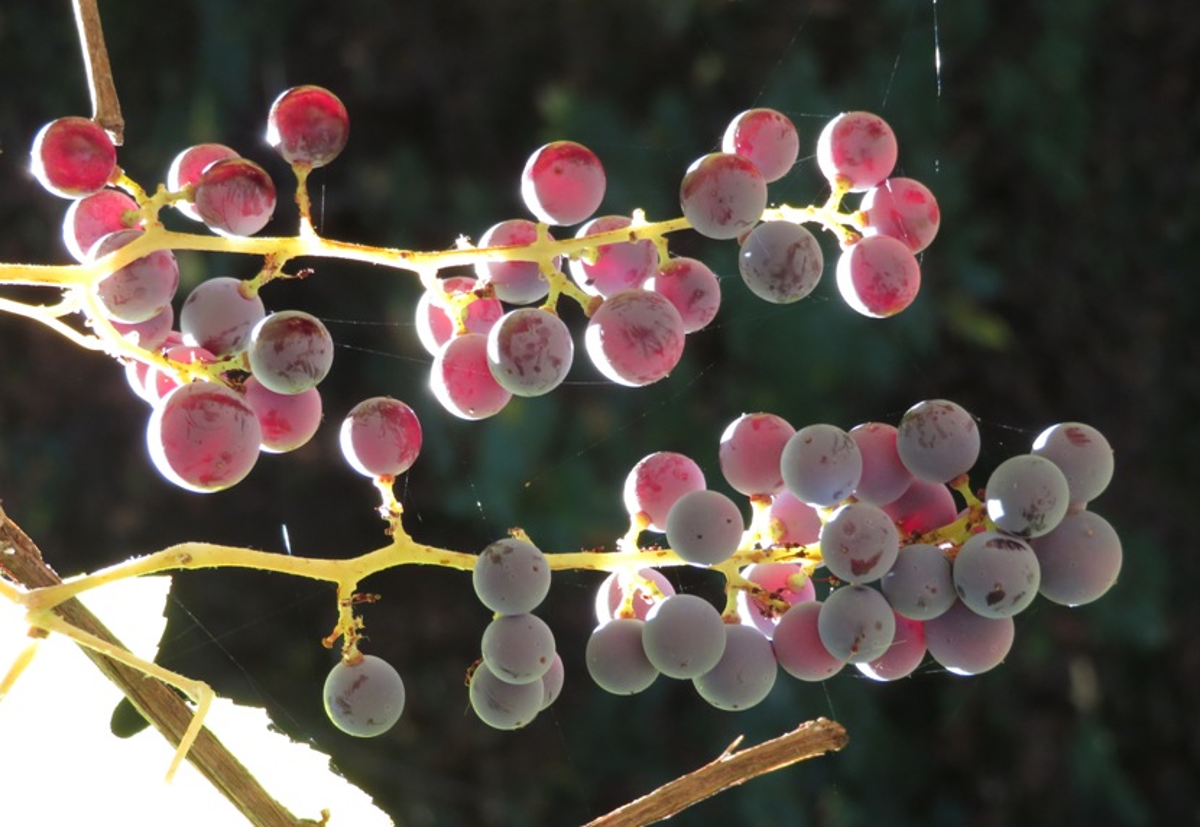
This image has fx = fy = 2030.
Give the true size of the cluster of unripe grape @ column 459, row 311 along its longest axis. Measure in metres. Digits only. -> 0.119
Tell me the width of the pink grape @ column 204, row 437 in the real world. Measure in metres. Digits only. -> 0.014
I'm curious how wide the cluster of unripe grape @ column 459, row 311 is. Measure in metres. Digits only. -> 0.048
